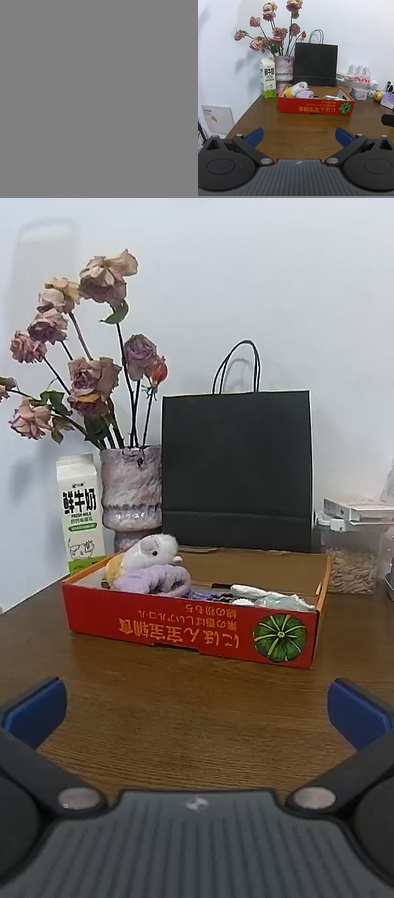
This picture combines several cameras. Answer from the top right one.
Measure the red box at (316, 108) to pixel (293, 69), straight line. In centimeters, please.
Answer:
30.6 cm
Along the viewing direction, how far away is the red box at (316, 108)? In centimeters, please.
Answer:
45.6 cm
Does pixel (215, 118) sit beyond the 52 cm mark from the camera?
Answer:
yes
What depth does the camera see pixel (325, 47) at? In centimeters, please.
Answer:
59.1 cm
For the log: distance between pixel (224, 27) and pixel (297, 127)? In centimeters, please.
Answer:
92.1 cm
